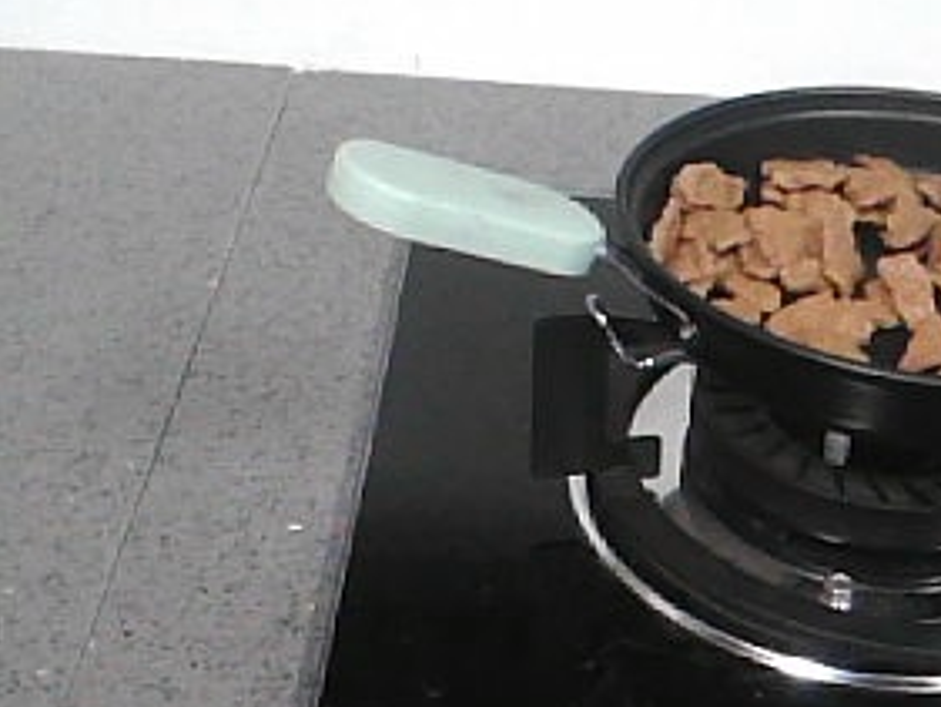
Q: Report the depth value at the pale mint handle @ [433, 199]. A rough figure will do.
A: Estimated at 35 centimetres.
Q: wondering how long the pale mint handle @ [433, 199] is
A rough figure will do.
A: I make the pale mint handle @ [433, 199] about 6 centimetres.
